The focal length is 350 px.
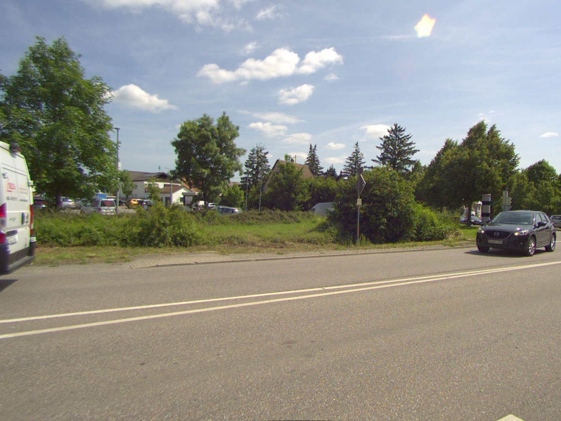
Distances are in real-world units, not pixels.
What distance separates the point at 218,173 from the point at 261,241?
42.4 ft

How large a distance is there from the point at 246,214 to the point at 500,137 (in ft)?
79.9

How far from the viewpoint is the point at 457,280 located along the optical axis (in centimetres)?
725

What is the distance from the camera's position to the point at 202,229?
55.4 feet

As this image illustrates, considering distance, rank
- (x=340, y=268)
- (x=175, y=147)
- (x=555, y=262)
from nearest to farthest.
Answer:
(x=340, y=268), (x=555, y=262), (x=175, y=147)

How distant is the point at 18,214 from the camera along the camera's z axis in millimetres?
5723

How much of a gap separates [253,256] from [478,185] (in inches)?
1062

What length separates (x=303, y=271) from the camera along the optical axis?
27.5 feet

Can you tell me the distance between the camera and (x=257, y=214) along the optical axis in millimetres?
27987

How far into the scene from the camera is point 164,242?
14.6 m

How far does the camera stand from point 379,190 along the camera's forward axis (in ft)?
65.7

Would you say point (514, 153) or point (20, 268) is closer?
point (20, 268)

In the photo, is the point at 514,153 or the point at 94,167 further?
the point at 514,153

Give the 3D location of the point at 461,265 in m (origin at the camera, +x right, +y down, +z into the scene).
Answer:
(5.06, 1.47, 9.32)

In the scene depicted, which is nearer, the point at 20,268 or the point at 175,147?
the point at 20,268

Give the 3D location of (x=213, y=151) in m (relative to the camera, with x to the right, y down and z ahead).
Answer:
(-4.72, -4.07, 24.98)

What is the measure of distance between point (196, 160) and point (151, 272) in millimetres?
18546

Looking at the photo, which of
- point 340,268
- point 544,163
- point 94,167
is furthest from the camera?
point 544,163

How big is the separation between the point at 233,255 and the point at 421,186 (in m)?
41.3

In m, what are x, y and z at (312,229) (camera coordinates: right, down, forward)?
(1.90, 1.12, 20.42)

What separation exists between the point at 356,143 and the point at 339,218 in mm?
52410

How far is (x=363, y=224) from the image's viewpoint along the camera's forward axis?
1987cm

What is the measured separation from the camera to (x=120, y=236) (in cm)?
1410
